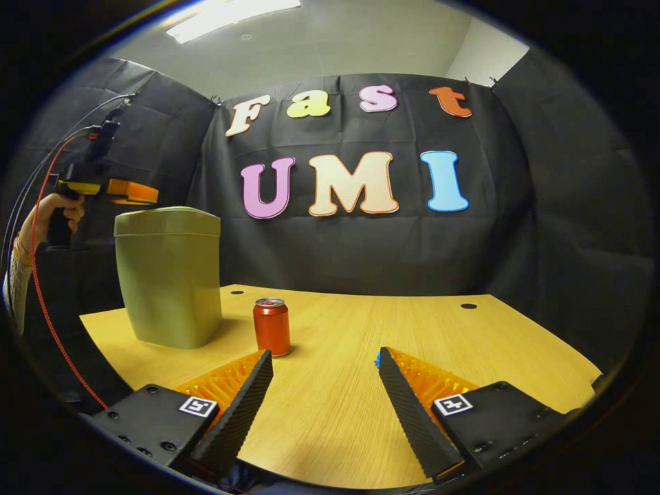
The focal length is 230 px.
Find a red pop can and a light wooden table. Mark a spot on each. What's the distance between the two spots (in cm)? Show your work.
Red pop can: at (271, 327), depth ≈ 34.0 cm
Light wooden table: at (506, 344), depth ≈ 32.0 cm
Offset in the image plane ≈ 45.8 cm
Depth offset = 34.0 - 32.0 = 2.0 cm
Straight-line distance = √(offset in the image plane² + depth offset²) = √(45.8² + 2.0²) = 45.8 cm
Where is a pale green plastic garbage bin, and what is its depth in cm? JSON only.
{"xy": [168, 275], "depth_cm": 32.6}
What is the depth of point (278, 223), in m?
0.940
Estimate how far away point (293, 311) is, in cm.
63.7
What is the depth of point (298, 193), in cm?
88.9
